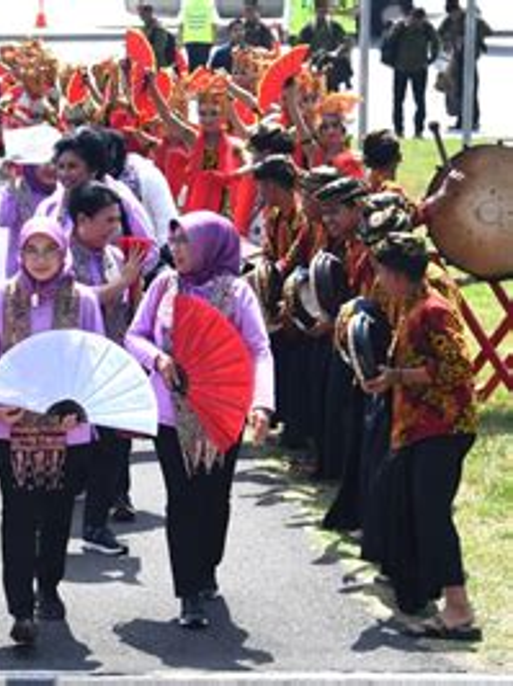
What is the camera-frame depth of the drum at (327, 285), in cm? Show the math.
Opposite edges: (322, 250), (333, 320)
Real size parallel to the image plane ≈ 34.0 cm
Size in pixels = √((333 − 322)² + (320 − 250)²) = 71 px
Focal length ≈ 2820 px
Distance = focal length × real size / size in pixels = 2820 × 34.0 / 71 = 1350.4 cm
